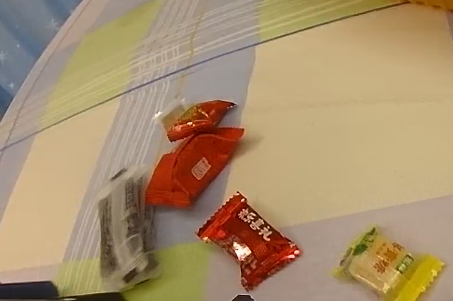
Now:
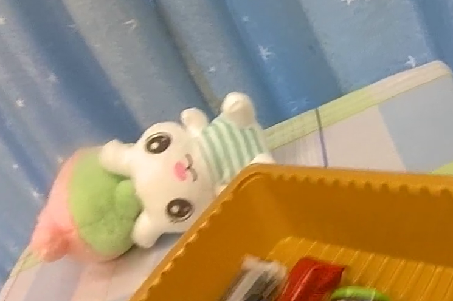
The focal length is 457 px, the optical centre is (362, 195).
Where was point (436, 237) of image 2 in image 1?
out of view
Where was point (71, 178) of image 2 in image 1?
out of view
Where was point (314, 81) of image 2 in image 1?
out of view
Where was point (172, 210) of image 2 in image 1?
out of view
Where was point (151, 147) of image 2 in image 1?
out of view
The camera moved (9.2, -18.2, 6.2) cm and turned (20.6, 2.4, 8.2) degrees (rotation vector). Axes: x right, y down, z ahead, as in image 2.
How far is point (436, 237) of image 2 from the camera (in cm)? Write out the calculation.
Match in image 1: out of view, so can't triangulate
Estimated depth: about 30.6 cm
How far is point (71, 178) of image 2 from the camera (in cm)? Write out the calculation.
Match in image 1: out of view, so can't triangulate
Estimated depth: about 45.3 cm
